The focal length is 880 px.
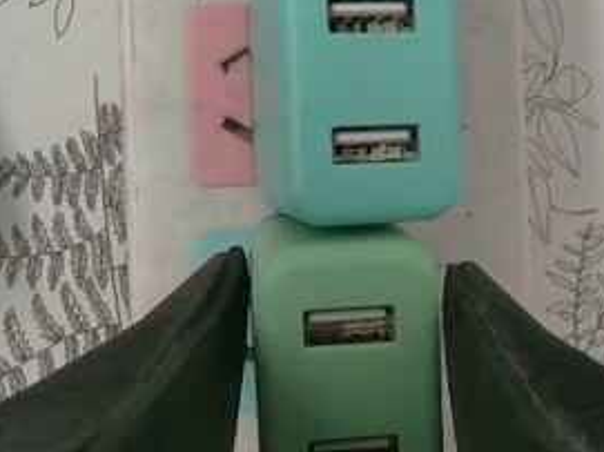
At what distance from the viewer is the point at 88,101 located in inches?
7.42

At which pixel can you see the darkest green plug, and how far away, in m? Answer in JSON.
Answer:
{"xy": [346, 404], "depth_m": 0.121}

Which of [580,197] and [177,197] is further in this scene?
[580,197]

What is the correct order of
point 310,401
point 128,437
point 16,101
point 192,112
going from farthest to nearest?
1. point 16,101
2. point 192,112
3. point 310,401
4. point 128,437

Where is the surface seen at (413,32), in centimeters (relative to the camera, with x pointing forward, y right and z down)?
(12.0, 1.5, -2.7)

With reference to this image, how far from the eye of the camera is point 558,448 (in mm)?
70

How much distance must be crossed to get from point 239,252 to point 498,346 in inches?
2.31

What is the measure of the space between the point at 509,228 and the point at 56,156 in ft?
0.314

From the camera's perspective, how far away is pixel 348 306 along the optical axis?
120mm

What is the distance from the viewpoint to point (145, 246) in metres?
0.162

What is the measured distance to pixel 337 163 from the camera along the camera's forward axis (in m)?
0.120

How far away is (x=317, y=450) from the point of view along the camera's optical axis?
4.78 inches

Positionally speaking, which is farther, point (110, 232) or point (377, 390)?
point (110, 232)

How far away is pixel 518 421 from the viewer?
0.081m

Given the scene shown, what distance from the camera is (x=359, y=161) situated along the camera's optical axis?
12.1cm

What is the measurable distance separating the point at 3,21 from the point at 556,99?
125 millimetres

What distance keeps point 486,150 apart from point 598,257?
0.051m

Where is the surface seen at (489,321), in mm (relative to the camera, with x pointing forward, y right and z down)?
(111, 24, 12)
